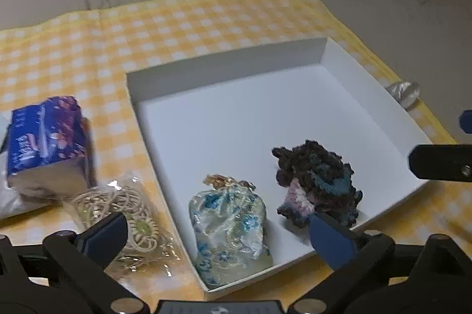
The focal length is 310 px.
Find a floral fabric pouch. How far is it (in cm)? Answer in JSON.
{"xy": [227, 214], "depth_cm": 25.6}
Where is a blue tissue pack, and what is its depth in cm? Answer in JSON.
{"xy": [47, 141], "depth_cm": 26.7}
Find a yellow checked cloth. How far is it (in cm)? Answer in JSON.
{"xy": [82, 53], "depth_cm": 45.6}
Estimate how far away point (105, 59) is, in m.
0.452
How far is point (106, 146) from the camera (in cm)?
34.7
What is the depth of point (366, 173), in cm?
34.8
